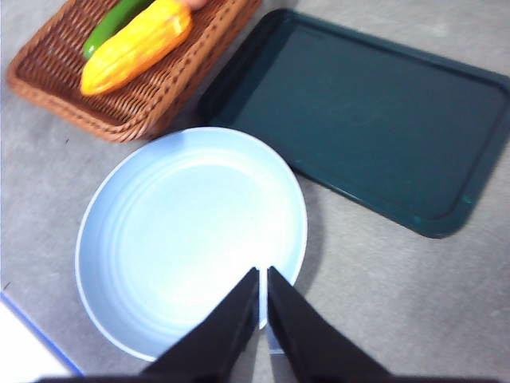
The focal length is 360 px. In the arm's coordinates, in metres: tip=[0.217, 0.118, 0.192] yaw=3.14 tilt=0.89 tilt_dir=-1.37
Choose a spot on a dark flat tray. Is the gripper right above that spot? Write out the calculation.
Dark flat tray: at (366, 120)
Spot straight below the gripper: (314, 334)
Error right in the picture ~ 0.060 m
Error up in the picture ~ 0.179 m
Picture right, in the arm's axes = (cos(yaw), sin(yaw)) = (cos(3.14), sin(3.14)) = (-1.000, 0.002)
Picture up, in the arm's axes = (-sin(yaw), cos(yaw)) = (-0.002, -1.000)
Move = error right * picture right + error up * picture up = 0.060 * (-1.000, 0.002) + 0.179 * (-0.002, -1.000) = (-0.060, -0.179) m
Goal = tip + move = (0.217, 0.118) + (-0.060, -0.179) = (0.157, -0.061) m
Length of the move = sqrt((-0.060)**2 + (-0.179)**2) = 0.189 m
Lined up (within 0.02 m)? 0.189 >= 0.02, so no
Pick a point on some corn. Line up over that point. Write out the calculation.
Corn: at (135, 43)
Spot straight below the gripper: (314, 334)
Error right in the picture ~ -0.153 m
Error up in the picture ~ 0.267 m
Picture right, in the arm's axes = (cos(yaw), sin(yaw)) = (cos(3.14), sin(3.14)) = (-1.000, 0.002)
Picture up, in the arm's axes = (-sin(yaw), cos(yaw)) = (-0.002, -1.000)
Move = error right * picture right + error up * picture up = -0.153 * (-1.000, 0.002) + 0.267 * (-0.002, -1.000) = (0.152, -0.267) m
Goal = tip + move = (0.217, 0.118) + (0.152, -0.267) = (0.369, -0.149) m
Length of the move = sqrt(0.152**2 + (-0.267)**2) = 0.307 m
Lined up to begin with (within 0.02 m)? 0.307 >= 0.02, so no
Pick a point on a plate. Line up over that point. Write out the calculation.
Plate: at (190, 238)
Spot straight below the gripper: (314, 334)
Error right in the picture ~ -0.103 m
Error up in the picture ~ 0.080 m
Picture right, in the arm's axes = (cos(yaw), sin(yaw)) = (cos(3.14), sin(3.14)) = (-1.000, 0.002)
Picture up, in the arm's axes = (-sin(yaw), cos(yaw)) = (-0.002, -1.000)
Move = error right * picture right + error up * picture up = -0.103 * (-1.000, 0.002) + 0.080 * (-0.002, -1.000) = (0.103, -0.080) m
Goal = tip + move = (0.217, 0.118) + (0.103, -0.080) = (0.320, 0.038) m
Length of the move = sqrt(0.103**2 + (-0.080)**2) = 0.130 m
Lined up to begin with (within 0.02 m)? 0.130 >= 0.02, so no
